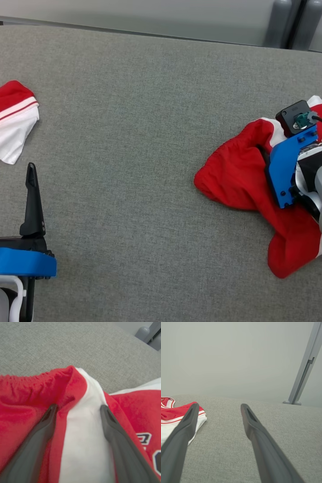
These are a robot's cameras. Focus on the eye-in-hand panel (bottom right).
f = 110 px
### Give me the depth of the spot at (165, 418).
~0.225 m

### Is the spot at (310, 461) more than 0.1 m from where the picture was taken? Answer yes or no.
Yes

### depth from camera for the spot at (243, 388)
~0.703 m

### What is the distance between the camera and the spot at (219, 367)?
~0.641 m

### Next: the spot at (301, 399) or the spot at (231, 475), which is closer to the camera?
The spot at (231, 475)

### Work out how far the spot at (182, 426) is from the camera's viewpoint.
~0.071 m

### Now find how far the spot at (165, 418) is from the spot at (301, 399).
~0.737 m

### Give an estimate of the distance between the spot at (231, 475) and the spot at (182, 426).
~0.150 m

